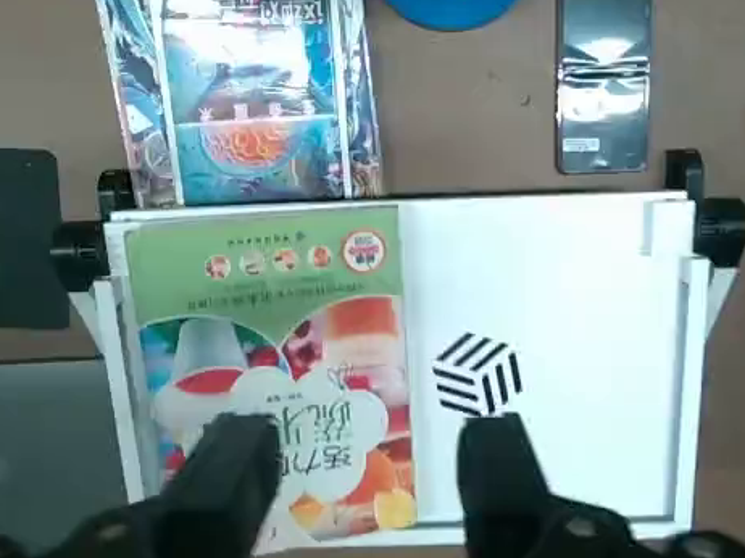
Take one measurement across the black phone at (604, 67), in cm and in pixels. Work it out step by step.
Real size ≈ 7.6 cm
Endpoints: (557, 67), (650, 67)
Size in pixels = 650 - 557 = 93 px
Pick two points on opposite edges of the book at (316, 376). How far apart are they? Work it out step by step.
Real size ≈ 17.3 cm
Endpoints: (151, 394), (407, 367)
Size in pixels = √((407 - 151)² + (394 - 367)²) = 257 px
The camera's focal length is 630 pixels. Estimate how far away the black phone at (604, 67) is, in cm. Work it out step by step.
Depth = focal length × real size / size in pixels = 630 × 7.6 / 93 = 51.5 cm
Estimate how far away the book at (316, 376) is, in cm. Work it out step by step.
Depth = focal length × real size / size in pixels = 630 × 17.3 / 257 = 42.4 cm
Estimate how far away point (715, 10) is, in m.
0.502
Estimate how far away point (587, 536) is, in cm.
9.2
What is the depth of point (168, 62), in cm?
46.9
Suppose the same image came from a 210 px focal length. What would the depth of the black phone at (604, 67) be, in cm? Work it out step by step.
Depth = focal length × real size / size in pixels = 210 × 7.6 / 93 = 17.2 cm
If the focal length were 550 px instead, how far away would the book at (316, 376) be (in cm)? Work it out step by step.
Depth = focal length × real size / size in pixels = 550 × 17.3 / 257 = 37.0 cm
